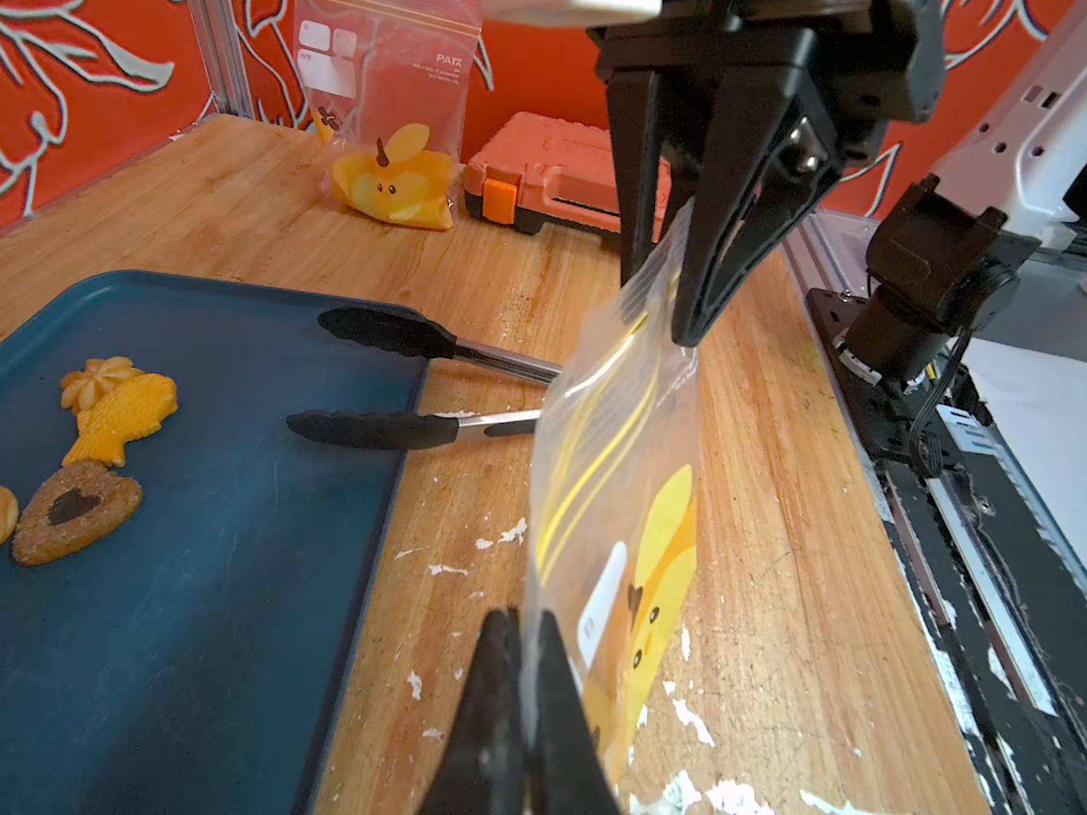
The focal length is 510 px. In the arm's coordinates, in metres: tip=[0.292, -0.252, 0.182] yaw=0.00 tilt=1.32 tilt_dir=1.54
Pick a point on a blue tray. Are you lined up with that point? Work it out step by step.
Blue tray: pixel (131, 675)
Spot straight below the gripper: (528, 635)
Error right in the image ≈ -0.158 m
Error up in the image ≈ 0.040 m (measured in the arm's xy plane; from this camera angle, the point appears below the landing spot)
Image right, in the arm's axes = (cos(yaw), sin(yaw)) = (cos(0.00), sin(0.00)) = (1.000, 0.000)
Image up, in the arm's axes = (-sin(yaw), cos(yaw)) = (0.000, 1.000)
Move = error right × image right + error up × image up = -0.158 × (1.000, 0.000) + 0.040 × (0.000, 1.000) = (-0.158, 0.040) m
Target = tip + move = (0.292, -0.252) + (-0.158, 0.040) = (0.134, -0.212) m
Length of the move = √((-0.158)² + 0.040²) = 0.163 m
Lined up (within 0.02 m)? 0.163 ≥ 0.02, so no
